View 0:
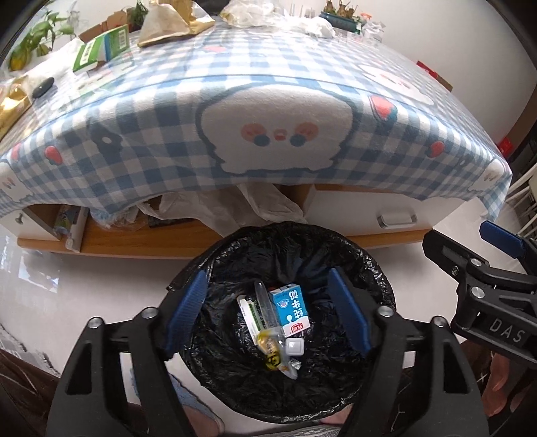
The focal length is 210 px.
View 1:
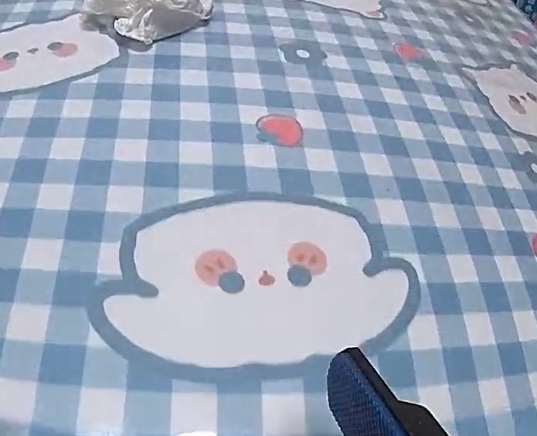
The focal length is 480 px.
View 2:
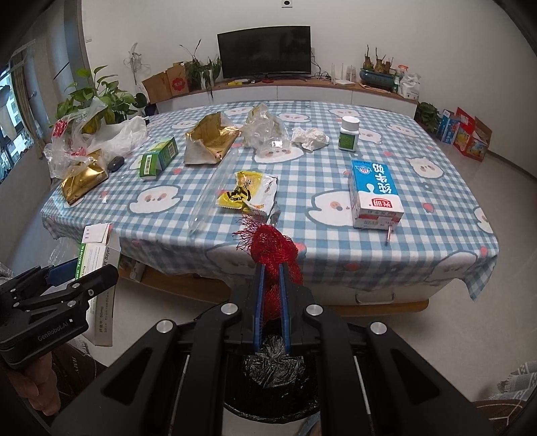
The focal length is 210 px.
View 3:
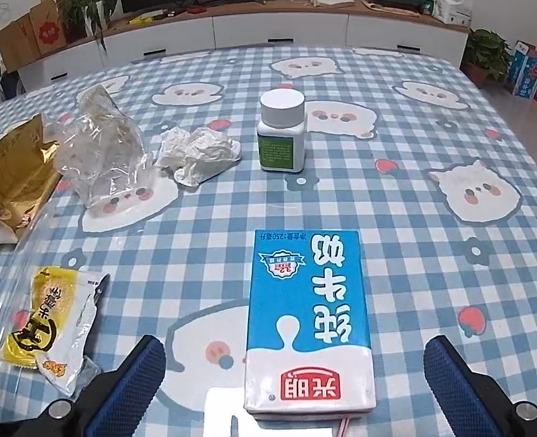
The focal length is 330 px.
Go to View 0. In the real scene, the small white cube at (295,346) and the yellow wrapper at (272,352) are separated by 5 cm, point to point.
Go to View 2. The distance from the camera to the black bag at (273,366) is 51 cm.
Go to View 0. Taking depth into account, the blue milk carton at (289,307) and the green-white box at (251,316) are 8 cm apart.
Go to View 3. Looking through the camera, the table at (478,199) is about 27 cm away.
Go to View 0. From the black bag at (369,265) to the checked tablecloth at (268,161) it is 22 cm.
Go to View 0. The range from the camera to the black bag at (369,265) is 27 cm.
